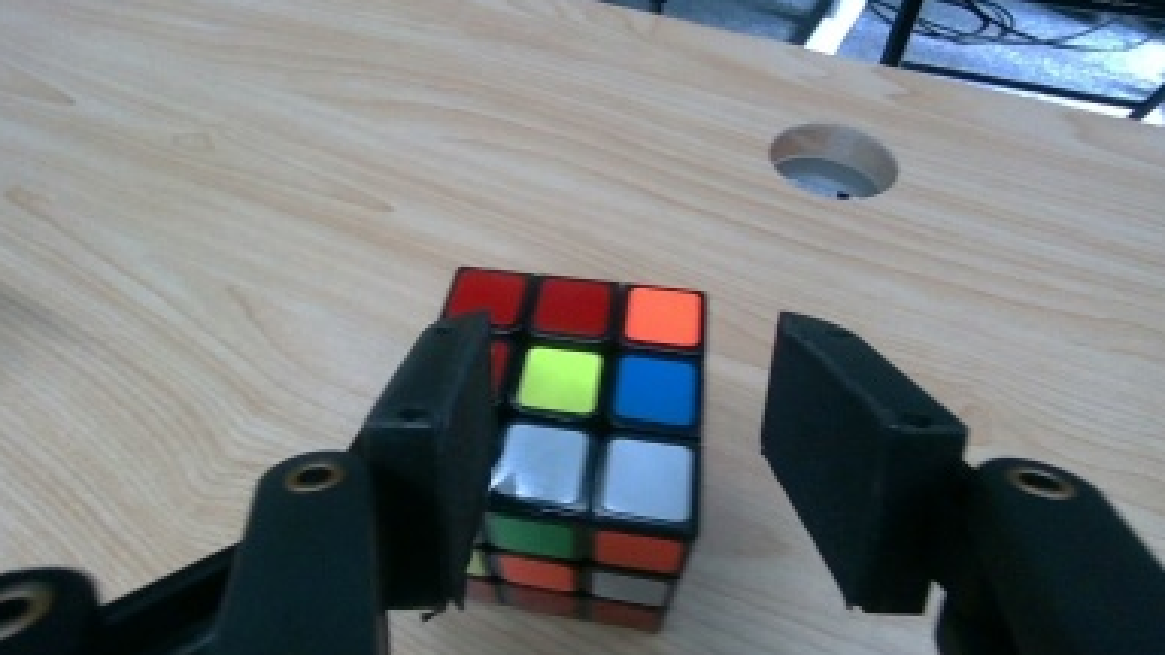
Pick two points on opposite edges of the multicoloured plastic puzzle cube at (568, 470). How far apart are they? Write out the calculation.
Physical size: about 7.4 cm
Endpoints: (563, 613), (576, 280)
Size in the image = sqrt((576 - 563)^2 + (613 - 280)^2) = 333 px
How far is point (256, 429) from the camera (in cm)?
18.6
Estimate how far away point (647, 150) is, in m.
0.27
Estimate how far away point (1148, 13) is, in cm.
153.9
